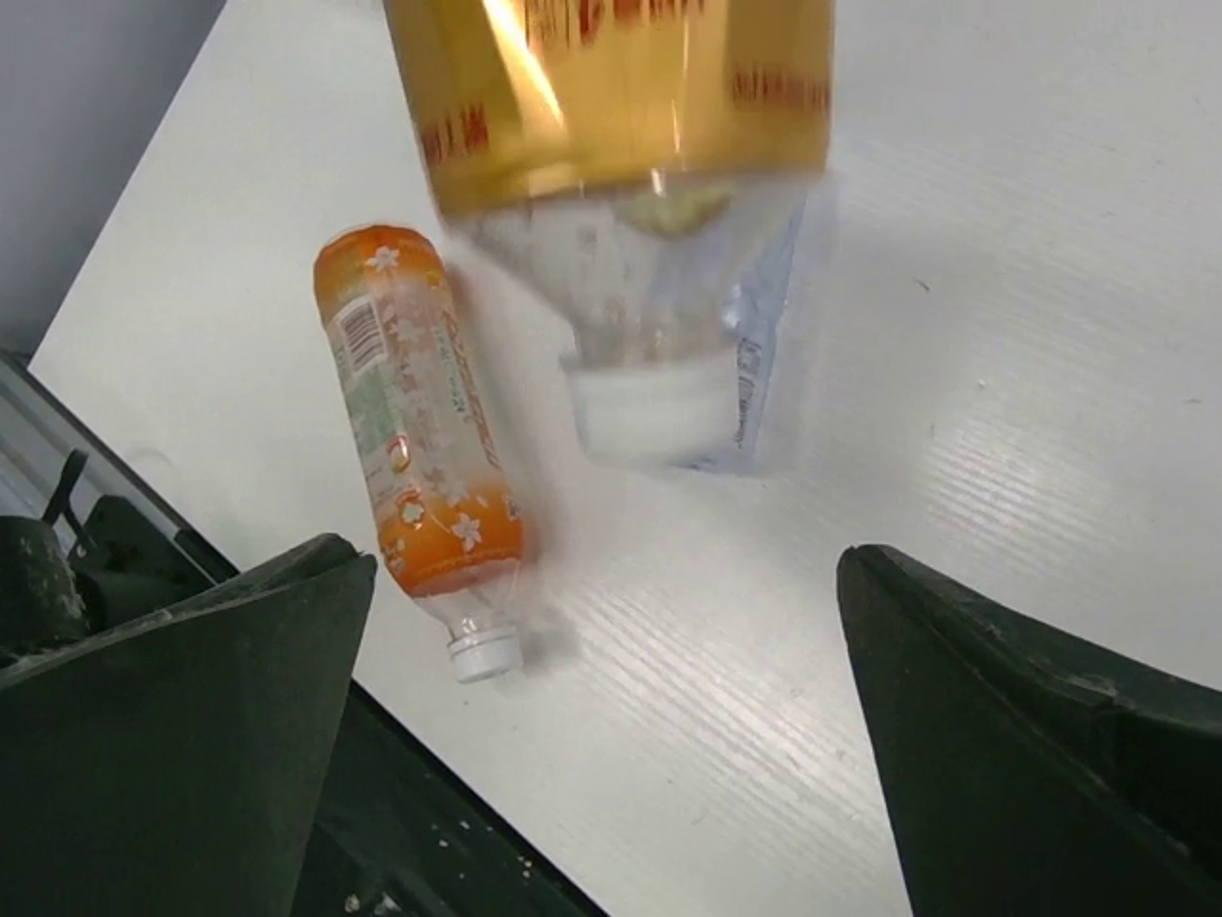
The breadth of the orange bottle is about 0.059 meters.
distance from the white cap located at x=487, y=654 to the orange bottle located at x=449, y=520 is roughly 0.059 meters
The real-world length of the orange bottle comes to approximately 0.216 meters.
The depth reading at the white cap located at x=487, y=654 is 0.349 meters.
